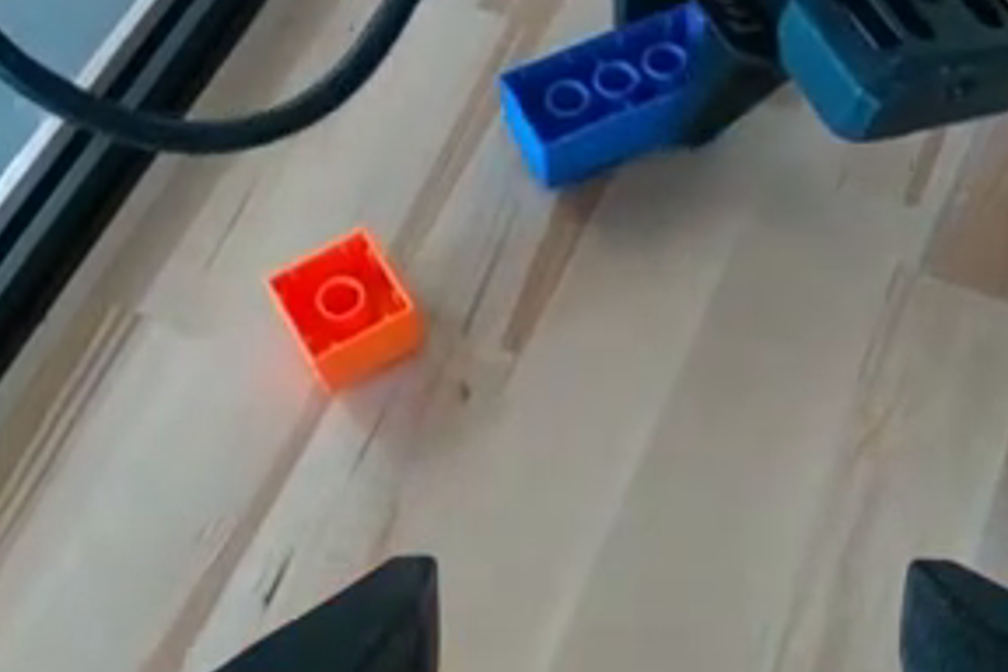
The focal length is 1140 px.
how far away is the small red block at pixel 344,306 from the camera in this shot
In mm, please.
318 mm
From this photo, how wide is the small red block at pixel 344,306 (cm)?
3.3 cm
